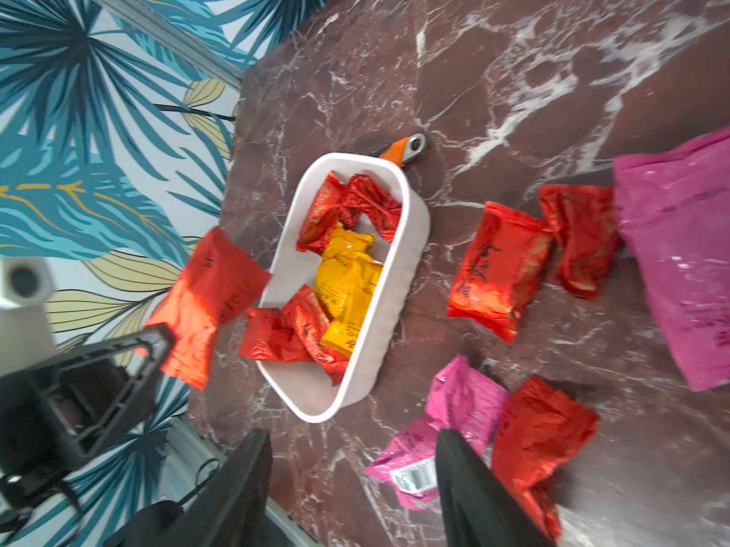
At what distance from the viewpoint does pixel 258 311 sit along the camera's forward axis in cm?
35.6

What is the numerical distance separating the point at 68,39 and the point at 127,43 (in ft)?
0.306

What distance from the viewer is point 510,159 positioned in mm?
276

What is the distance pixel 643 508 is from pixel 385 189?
0.293m

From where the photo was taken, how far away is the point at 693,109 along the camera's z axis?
0.208 metres

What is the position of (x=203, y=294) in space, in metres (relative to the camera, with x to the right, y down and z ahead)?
(-0.105, 0.013, 0.194)

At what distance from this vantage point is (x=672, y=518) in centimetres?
18.8

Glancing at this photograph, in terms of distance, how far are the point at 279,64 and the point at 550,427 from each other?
65.8 cm

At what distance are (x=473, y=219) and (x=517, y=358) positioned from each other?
118 millimetres

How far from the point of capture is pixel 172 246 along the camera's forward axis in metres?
0.631

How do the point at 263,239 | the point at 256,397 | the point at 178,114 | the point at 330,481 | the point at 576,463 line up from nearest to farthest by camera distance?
the point at 576,463
the point at 330,481
the point at 256,397
the point at 263,239
the point at 178,114

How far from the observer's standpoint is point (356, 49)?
43.3 cm

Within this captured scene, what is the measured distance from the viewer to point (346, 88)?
0.433m

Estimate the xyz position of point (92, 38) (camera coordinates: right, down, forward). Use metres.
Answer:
(-0.492, -0.396, 0.524)

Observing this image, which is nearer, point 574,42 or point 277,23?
point 574,42

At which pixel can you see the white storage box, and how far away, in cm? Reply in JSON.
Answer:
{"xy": [415, 246], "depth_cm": 29.2}

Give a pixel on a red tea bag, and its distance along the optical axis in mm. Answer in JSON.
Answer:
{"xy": [209, 297], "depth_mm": 195}

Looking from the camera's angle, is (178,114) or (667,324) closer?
(667,324)

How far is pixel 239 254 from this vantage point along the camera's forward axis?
21.7 cm
